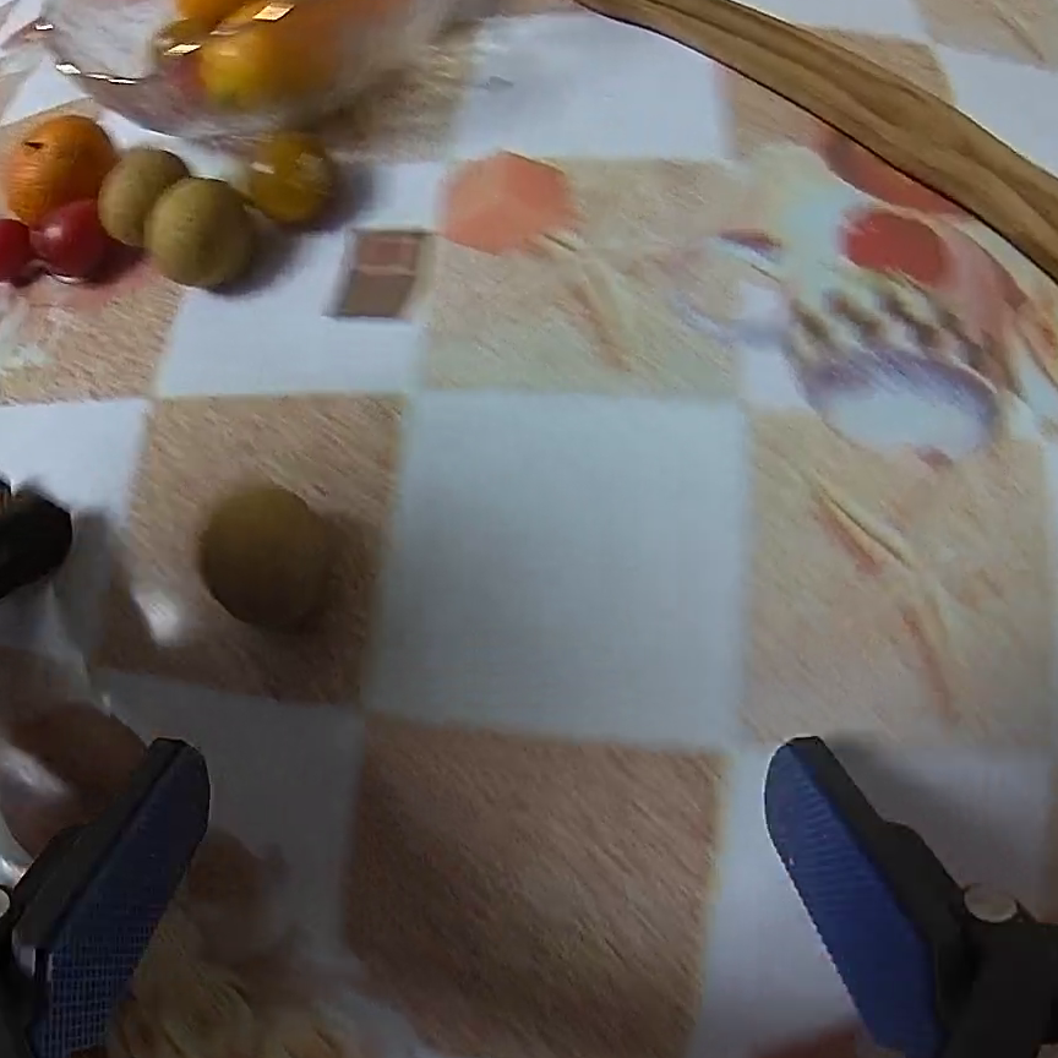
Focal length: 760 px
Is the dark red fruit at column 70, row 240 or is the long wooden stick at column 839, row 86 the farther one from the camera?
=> The dark red fruit.
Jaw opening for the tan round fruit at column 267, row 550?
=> 25 mm.
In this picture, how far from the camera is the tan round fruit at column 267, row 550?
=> 131 mm.
